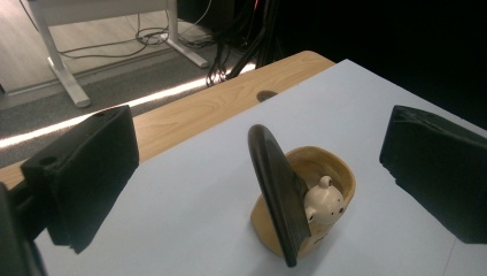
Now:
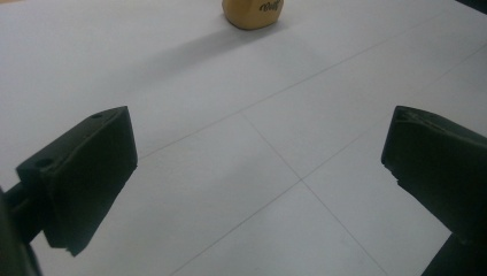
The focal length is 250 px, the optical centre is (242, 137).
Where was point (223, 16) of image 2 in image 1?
[251, 229]
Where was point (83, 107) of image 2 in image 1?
out of view
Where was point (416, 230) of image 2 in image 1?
out of view
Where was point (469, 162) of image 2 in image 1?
on the gripper
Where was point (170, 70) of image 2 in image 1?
out of view
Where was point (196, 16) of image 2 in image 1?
[215, 239]
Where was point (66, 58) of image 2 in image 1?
out of view
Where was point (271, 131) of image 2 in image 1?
out of view
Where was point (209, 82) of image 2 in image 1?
out of view
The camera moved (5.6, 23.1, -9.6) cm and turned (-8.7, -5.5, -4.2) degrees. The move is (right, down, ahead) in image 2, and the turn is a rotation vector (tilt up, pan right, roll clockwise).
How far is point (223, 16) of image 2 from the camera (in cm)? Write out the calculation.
Same point in image 1: (251, 229)
Lens distortion: small
With the camera's turn undone = (251, 229) rotated by (8.7, 5.5, 4.2) degrees = (269, 190)
Disparity in y = 190 - 16 = 174 px
Pixels from centre = 190 - 137 = 53 px
Depth = (focal length * move down - pixels from centre * move ahead) / disparity = (250 * 23.1 - 53 * (-9.6)) / 174 = (5775 - (-508.8)) / 174 = 6283.8 / 174 = 36.1 cm
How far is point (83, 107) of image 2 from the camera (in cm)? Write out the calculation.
Same point in image 1: out of view, so can't triangulate
Depth ≈ 23.4 cm
